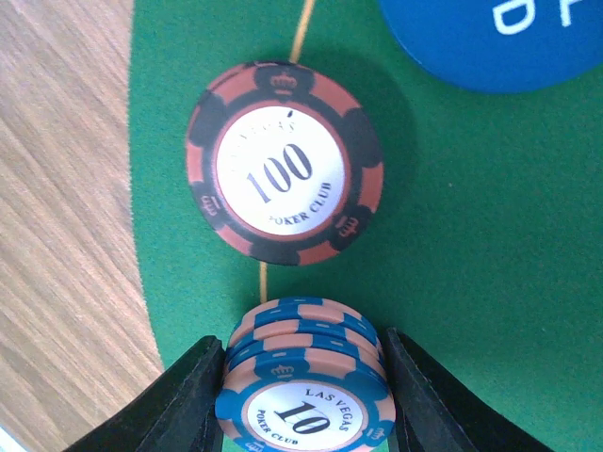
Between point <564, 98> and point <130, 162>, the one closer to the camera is point <564, 98>.
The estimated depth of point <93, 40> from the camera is 0.087m.
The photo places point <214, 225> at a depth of 0.080m.
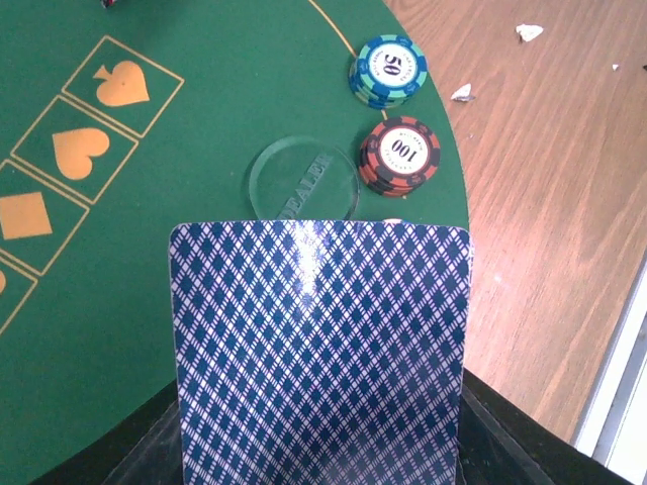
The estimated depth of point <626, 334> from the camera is 0.224m.
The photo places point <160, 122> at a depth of 0.224m.
